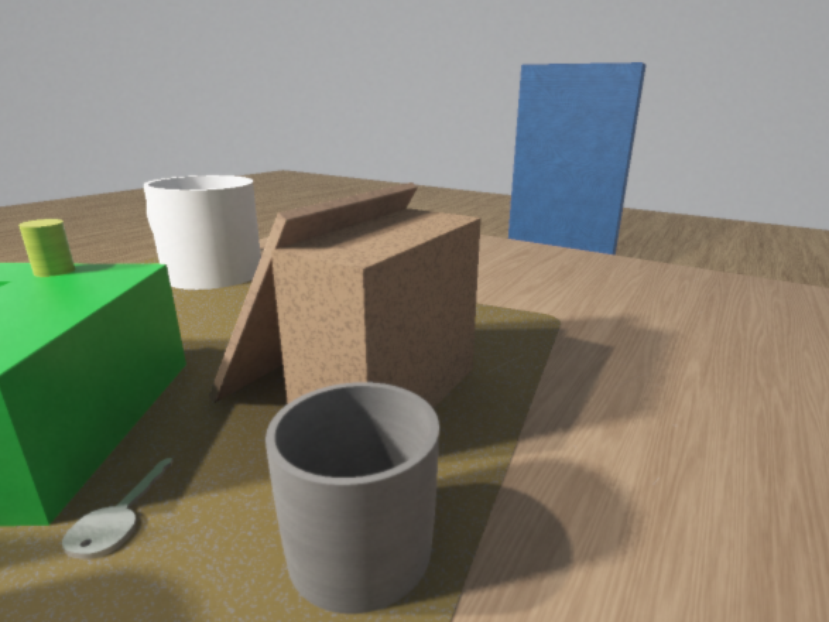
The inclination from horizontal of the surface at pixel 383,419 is 89 deg.
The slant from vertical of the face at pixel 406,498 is 1 deg.
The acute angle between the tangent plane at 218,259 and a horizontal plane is 89 deg.
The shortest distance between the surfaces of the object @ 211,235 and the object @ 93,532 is 0.256 meters.
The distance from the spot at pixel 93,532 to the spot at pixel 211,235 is 0.303 meters.
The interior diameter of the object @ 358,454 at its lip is 0.054 meters.
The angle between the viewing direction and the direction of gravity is 68 deg.
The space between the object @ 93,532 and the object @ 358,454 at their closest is 0.065 meters.
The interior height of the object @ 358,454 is 0.049 meters.
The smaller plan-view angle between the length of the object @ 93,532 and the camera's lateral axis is 79 deg.
